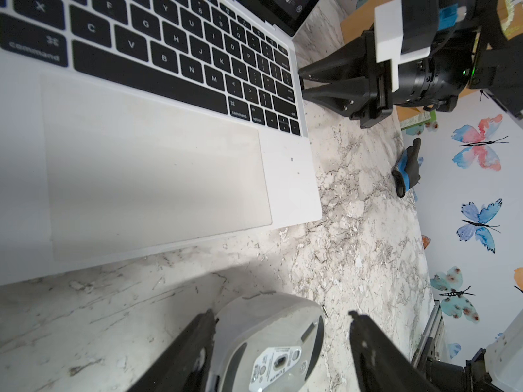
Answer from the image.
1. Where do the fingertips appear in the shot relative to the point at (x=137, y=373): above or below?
above
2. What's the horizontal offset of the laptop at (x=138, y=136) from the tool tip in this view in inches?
left 3.4 inches
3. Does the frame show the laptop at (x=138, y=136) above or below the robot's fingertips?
above
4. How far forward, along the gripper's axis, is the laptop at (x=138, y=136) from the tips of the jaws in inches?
approximately 2.8 inches
